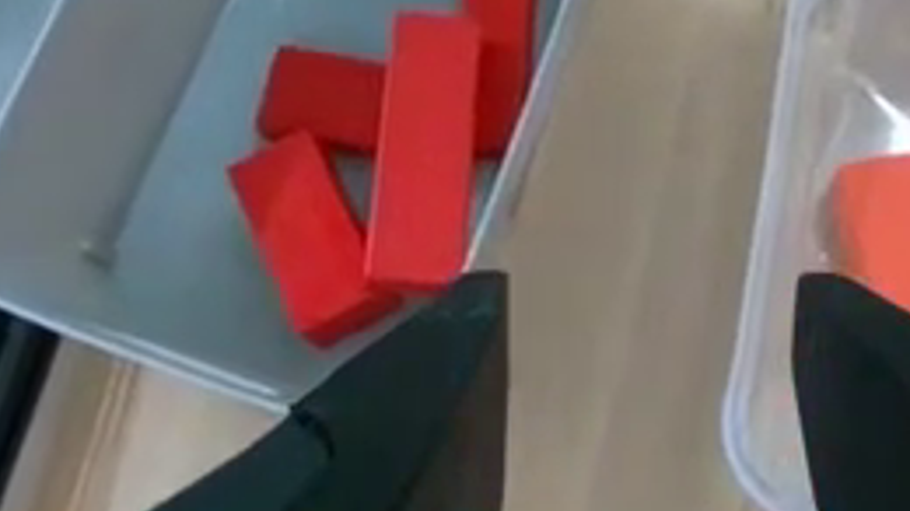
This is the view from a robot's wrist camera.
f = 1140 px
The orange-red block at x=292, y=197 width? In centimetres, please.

3cm

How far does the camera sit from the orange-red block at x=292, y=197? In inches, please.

14in

